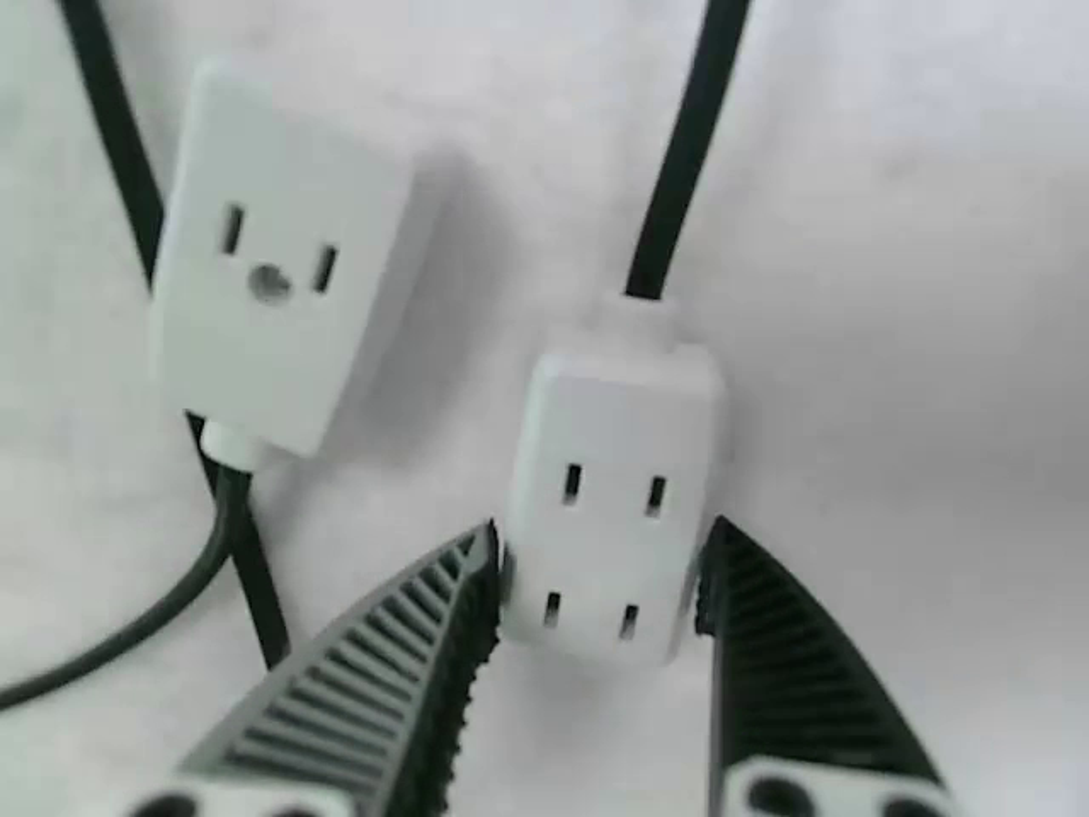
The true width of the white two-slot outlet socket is 1.1 inches.
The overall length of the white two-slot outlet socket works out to 2.2 inches.
